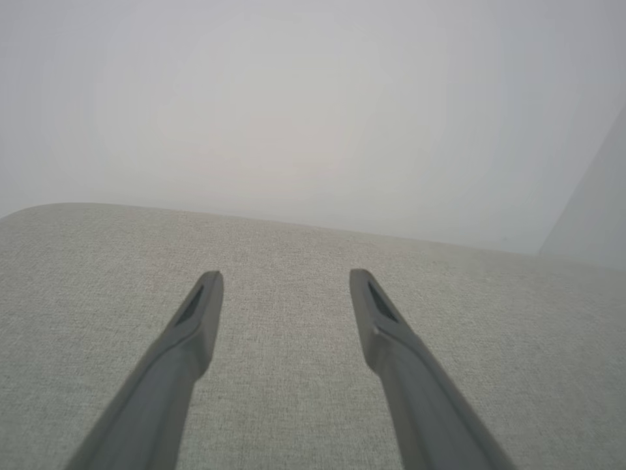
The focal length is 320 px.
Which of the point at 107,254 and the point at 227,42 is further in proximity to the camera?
the point at 227,42

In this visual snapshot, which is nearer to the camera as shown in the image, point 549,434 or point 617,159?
point 549,434

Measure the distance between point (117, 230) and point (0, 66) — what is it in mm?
427

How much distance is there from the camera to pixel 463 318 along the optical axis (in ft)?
1.11

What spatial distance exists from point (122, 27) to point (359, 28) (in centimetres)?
39.0

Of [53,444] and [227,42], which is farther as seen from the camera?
[227,42]

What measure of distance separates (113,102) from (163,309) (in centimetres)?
46.7

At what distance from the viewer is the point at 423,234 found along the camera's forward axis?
2.449 ft

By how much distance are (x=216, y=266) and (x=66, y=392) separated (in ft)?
0.57

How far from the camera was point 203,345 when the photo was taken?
0.08 m

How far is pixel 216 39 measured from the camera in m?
0.51

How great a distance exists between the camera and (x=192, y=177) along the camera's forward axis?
0.63m

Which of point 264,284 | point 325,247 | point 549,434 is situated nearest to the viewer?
point 549,434

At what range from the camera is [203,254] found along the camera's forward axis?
36.5cm

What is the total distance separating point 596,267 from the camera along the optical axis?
1.840 ft

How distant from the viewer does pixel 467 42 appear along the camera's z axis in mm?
555

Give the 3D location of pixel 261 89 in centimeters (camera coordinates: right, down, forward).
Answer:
(-9.1, -25.9, 56.1)

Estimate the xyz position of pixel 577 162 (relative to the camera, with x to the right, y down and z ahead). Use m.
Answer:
(0.559, -0.154, 0.696)

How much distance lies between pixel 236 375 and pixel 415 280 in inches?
9.30

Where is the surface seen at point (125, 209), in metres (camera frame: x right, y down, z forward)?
(-0.274, -0.036, 0.449)

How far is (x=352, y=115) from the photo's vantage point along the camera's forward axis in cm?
60.1

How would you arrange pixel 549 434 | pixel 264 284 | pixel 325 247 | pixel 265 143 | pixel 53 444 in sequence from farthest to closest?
pixel 265 143
pixel 325 247
pixel 264 284
pixel 549 434
pixel 53 444

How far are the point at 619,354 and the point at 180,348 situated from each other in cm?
44.5
